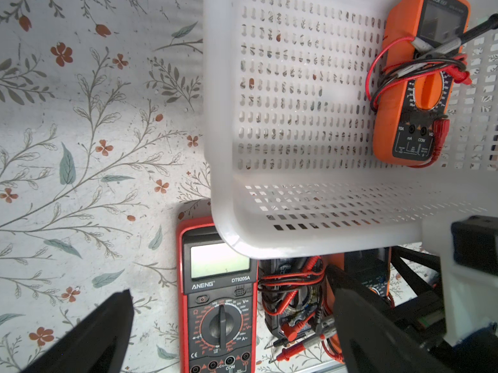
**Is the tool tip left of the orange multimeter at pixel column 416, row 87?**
Yes.

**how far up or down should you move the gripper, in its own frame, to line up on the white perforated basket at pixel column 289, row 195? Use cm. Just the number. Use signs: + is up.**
-2.7

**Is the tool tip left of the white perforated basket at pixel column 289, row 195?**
Yes.

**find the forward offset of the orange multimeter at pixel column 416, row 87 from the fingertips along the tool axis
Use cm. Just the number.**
19.5

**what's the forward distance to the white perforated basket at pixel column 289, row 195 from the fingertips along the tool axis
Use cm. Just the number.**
13.1

